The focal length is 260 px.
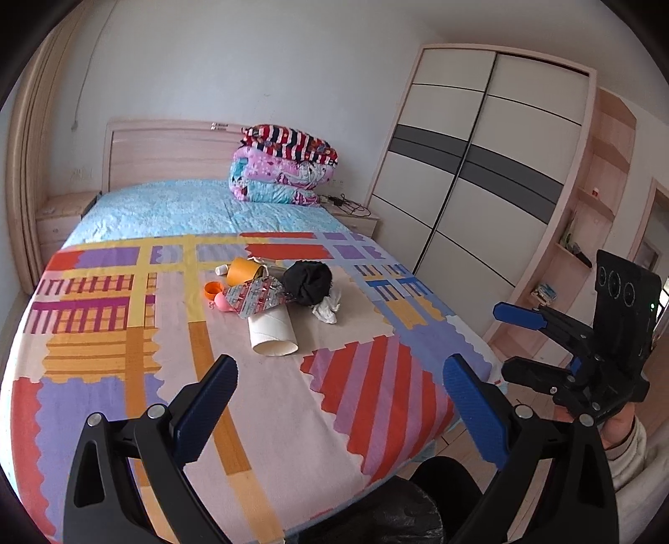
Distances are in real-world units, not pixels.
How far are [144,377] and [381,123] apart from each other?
252.1 centimetres

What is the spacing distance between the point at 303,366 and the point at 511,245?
1693mm

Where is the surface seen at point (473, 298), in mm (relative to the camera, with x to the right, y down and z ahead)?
(980, 92, 1720)

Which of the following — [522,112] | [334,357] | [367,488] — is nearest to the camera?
[367,488]

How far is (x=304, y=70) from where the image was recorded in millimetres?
1434

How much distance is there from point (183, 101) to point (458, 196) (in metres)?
2.134

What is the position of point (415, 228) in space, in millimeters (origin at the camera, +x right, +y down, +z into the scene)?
(634, -498, 2100)

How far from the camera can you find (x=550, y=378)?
11.1 cm

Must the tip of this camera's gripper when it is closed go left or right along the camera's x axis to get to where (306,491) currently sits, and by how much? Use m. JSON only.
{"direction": "left", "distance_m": 0.032}

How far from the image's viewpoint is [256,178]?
4.743 ft

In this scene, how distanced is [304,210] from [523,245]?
4.908 feet

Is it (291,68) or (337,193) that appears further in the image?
(337,193)

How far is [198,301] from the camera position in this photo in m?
0.321

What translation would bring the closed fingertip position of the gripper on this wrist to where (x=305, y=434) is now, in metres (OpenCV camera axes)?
(-0.036, 0.115, 0.097)

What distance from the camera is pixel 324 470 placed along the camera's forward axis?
0.655ft

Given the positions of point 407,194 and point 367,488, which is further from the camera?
point 407,194

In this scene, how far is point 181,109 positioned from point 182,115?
0.044 meters

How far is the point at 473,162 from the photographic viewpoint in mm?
1582

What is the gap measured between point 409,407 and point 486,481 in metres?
1.180

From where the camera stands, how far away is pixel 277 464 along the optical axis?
191mm

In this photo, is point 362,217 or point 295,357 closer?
point 295,357

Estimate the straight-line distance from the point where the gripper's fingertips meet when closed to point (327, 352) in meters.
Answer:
0.209

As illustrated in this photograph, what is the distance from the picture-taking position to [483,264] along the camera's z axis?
163.3 centimetres

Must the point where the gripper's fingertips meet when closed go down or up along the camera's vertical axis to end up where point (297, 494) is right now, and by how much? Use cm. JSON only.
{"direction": "down", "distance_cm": 15.2}

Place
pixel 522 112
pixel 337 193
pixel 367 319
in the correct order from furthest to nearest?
pixel 337 193 > pixel 522 112 > pixel 367 319

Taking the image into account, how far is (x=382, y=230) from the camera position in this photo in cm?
239.7

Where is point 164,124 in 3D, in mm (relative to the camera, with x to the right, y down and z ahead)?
(-1212, -1112, 1175)
